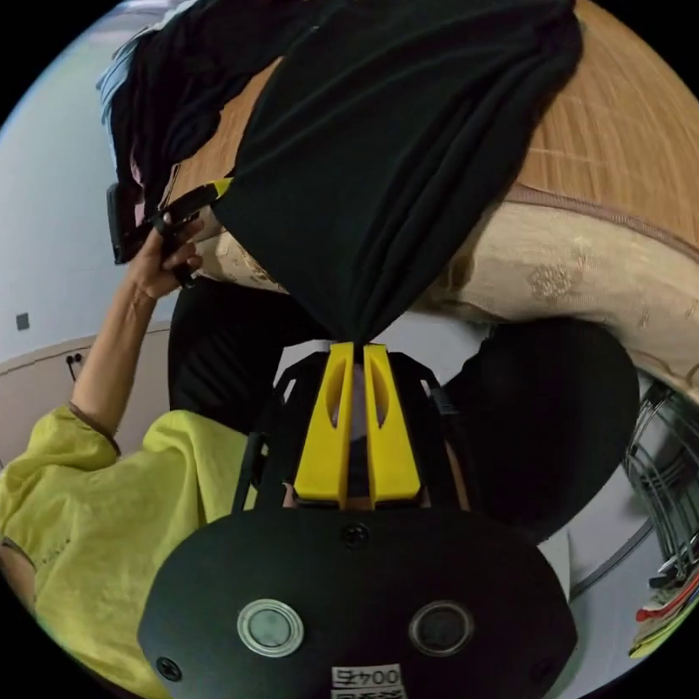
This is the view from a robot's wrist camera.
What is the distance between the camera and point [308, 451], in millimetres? 69
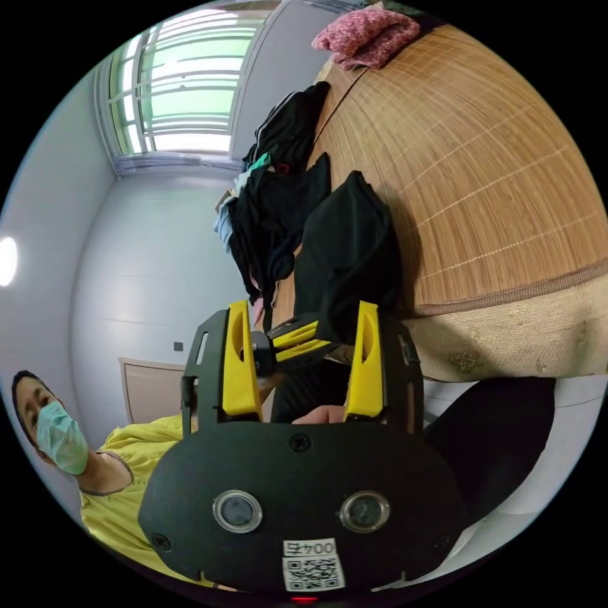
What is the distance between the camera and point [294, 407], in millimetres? 469
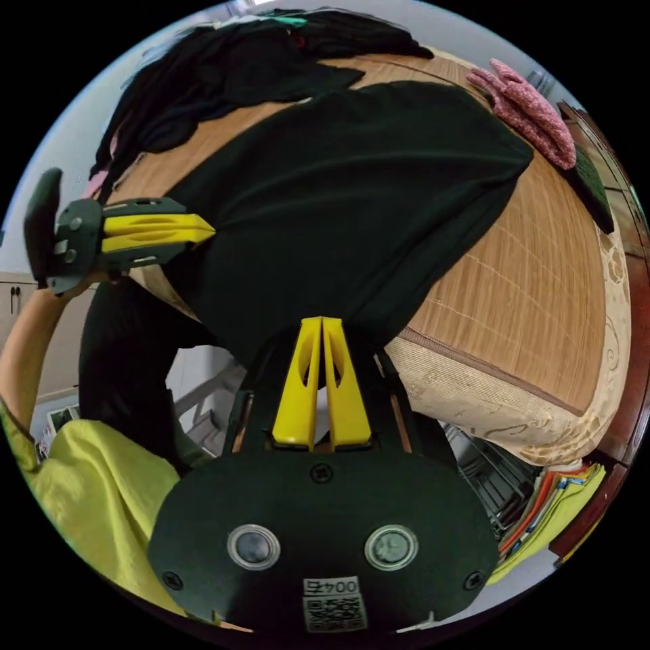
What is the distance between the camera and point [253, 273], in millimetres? 177
